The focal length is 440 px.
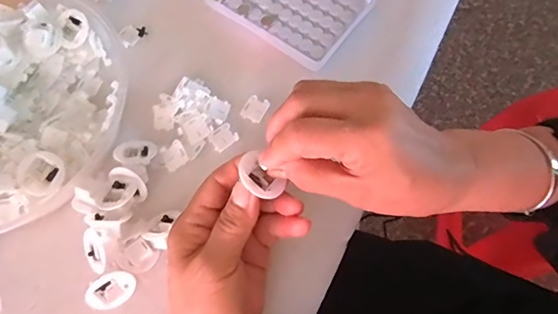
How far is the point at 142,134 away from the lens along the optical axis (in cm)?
37.5

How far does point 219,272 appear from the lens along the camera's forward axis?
10.28 inches

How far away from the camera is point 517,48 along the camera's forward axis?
1.20 meters

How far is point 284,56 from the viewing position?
0.38 m

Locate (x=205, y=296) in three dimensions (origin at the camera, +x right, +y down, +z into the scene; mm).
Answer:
(-43, 81, 256)

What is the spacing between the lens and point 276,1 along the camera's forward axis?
1.326 feet

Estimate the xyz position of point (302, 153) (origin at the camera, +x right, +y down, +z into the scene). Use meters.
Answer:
(0.013, -0.002, 0.238)

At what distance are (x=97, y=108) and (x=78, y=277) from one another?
5.49 inches

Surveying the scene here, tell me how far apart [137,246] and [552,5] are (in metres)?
1.37

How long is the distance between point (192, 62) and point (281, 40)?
0.08 metres

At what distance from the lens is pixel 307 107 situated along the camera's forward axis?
0.799ft

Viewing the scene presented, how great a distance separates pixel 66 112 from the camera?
1.191 feet

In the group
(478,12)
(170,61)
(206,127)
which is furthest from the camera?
(478,12)

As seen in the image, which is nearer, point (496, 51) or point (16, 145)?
point (16, 145)

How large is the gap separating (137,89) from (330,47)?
0.570 feet

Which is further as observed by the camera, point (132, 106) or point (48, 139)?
point (132, 106)

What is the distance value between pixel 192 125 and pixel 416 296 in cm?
28.6

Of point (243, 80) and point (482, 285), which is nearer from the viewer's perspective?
point (243, 80)

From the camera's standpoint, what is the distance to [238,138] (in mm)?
363

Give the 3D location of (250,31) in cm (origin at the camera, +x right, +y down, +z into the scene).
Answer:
(-2.6, -11.2, 39.2)

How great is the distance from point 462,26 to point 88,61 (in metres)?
1.14

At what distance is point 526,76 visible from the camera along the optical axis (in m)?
1.17

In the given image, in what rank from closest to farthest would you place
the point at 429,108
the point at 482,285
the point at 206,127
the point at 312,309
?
the point at 312,309, the point at 206,127, the point at 482,285, the point at 429,108
